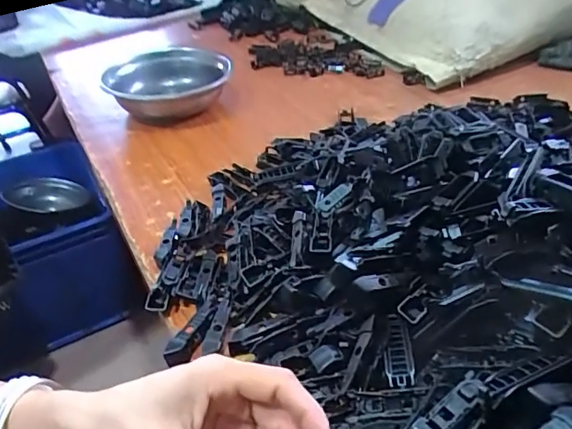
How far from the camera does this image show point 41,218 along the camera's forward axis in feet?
3.777

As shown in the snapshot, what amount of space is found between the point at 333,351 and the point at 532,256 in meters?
0.152

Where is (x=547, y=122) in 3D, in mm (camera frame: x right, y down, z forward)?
(343, -121, 645)

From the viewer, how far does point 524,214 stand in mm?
334

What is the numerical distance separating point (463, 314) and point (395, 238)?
92 millimetres

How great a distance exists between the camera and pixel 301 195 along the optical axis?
20.88 inches

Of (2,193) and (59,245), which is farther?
(2,193)

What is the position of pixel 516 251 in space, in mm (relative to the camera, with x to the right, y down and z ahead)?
(157, 25, 333)

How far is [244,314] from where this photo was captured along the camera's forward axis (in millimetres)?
424

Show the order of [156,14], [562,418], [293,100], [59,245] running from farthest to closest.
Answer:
[156,14], [59,245], [293,100], [562,418]

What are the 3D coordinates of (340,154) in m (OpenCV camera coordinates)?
(0.057, -0.062, 0.505)

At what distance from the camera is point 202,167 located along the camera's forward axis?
0.627 metres

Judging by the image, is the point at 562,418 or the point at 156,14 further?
the point at 156,14

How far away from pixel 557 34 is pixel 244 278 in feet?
2.419

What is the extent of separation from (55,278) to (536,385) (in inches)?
39.03

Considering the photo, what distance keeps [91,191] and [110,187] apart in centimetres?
70.0

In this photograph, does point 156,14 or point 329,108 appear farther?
point 156,14

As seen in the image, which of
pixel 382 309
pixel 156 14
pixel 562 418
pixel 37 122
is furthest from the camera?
pixel 37 122

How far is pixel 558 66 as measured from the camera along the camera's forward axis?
0.799 m

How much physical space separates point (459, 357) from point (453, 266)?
2.71 inches

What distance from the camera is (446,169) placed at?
0.438 meters

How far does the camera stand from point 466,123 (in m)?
0.508

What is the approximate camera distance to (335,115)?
2.337 feet
